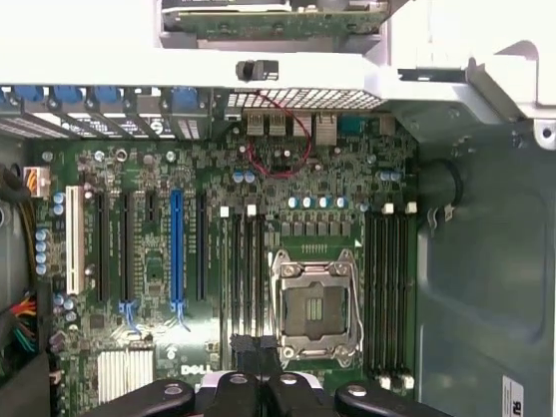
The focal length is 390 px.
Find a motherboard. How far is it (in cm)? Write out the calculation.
Location: (178, 246)
Endpoints: (38, 278), (414, 247)
Size in the image = √((414 − 38)² + (278 − 247)²) = 377 px
Physical size ≈ 31.9 cm
Depth = focal length × physical size / size in the image = 390 × 31.9 / 377 = 33.0 cm
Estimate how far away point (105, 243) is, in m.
0.32
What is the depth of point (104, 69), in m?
0.17
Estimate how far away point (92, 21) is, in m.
0.33
